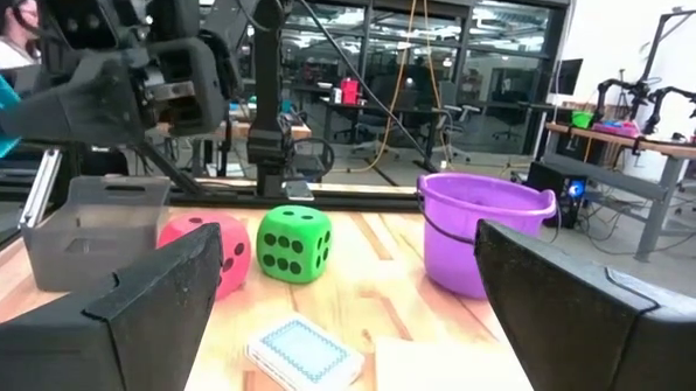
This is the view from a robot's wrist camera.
1. which way should the gripper go, right or left, to give the green dice located at <294, 232> more room?
Right.
2. From the camera's view, does the blue-backed card deck sit left or right of the gripper?
Left.
3. Gripper needs to line up with the red dice located at <235, 238>. Right or left?
Left.
